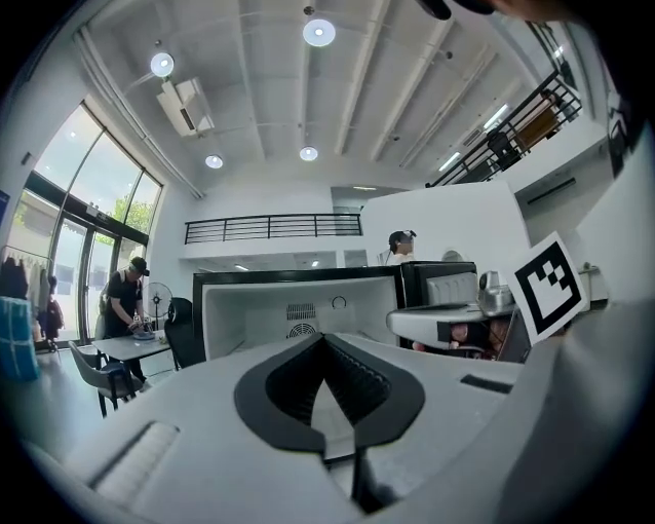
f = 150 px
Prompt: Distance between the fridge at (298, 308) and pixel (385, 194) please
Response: 19.2 ft

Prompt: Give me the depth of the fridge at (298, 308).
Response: 1.5 ft

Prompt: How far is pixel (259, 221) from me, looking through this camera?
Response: 13.6 ft

